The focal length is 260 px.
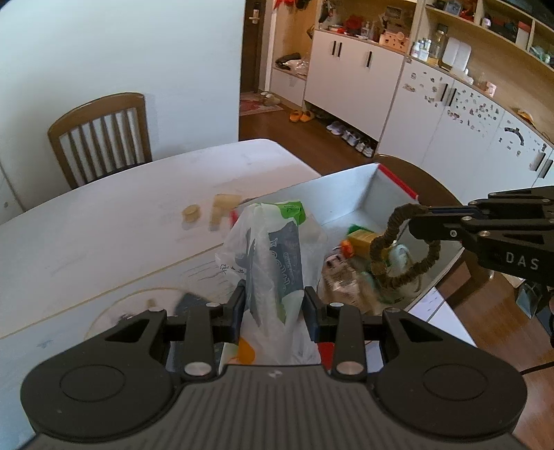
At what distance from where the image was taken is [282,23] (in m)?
2.278

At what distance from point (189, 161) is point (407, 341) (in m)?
0.574

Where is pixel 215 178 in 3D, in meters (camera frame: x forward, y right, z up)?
(0.520, -0.124, 0.112)

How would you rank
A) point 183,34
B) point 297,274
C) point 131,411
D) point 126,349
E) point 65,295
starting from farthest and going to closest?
point 183,34
point 65,295
point 297,274
point 126,349
point 131,411

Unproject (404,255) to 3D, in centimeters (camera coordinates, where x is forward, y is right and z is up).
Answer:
(33.8, 18.6, -3.5)

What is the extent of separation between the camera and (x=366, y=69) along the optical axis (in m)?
1.741

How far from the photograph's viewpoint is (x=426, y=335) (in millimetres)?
73

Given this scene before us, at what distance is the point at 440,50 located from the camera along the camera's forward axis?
1.328 m

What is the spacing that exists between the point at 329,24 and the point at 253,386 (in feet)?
9.364

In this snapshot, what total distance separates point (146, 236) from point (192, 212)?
0.091 m

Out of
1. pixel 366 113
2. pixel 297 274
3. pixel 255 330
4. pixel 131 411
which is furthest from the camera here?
pixel 366 113

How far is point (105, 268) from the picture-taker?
0.347m

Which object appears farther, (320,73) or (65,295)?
(320,73)

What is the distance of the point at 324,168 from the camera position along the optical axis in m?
1.999

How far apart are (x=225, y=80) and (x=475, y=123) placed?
5.236 feet

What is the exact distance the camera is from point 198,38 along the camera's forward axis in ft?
2.984

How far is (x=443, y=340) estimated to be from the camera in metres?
0.062

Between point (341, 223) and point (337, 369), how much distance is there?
41.7 cm

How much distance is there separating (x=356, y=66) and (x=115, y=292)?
2301mm

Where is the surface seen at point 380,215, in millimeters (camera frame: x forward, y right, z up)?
(461, 199, 31)

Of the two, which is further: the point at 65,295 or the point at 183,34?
the point at 183,34

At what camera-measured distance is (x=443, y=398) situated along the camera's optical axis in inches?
1.63

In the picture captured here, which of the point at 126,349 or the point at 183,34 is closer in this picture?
the point at 126,349
